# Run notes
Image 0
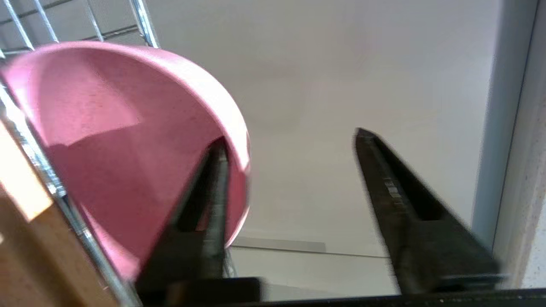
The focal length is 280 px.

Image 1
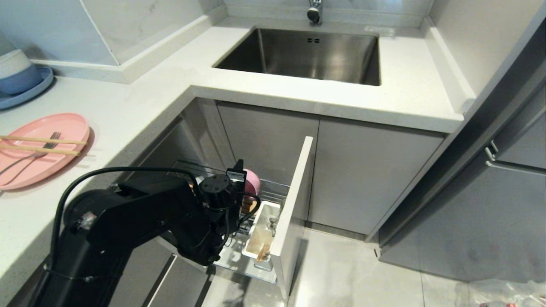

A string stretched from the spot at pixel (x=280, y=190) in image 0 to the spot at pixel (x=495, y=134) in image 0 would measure 184 millimetres.
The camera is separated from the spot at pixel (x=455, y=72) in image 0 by 189 millimetres.
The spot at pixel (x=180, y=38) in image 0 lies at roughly 238 millimetres from the camera.
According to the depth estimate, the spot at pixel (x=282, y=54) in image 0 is 220 millimetres from the camera.
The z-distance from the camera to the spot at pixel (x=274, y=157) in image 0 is 267 millimetres.
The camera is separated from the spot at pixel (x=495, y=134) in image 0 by 201 millimetres.
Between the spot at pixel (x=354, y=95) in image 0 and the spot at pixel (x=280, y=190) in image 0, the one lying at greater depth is the spot at pixel (x=280, y=190) in image 0.
